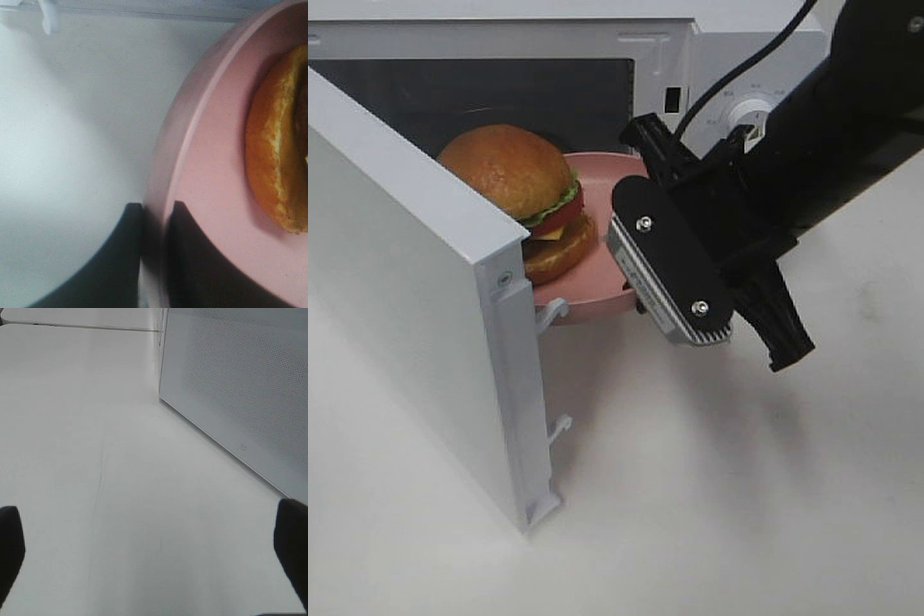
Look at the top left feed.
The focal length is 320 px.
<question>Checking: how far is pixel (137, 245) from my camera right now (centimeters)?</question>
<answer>Roughly 8.9 centimeters.</answer>
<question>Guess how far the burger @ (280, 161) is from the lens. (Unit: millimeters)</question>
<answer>Roughly 150 millimeters.</answer>
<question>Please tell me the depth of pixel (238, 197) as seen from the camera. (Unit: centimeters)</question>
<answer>Roughly 17.2 centimeters.</answer>
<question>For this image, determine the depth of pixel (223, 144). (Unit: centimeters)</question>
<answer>Roughly 16.0 centimeters.</answer>
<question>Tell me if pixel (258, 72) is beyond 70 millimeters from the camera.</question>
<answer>Yep.</answer>
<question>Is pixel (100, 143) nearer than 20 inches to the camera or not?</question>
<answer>Yep.</answer>
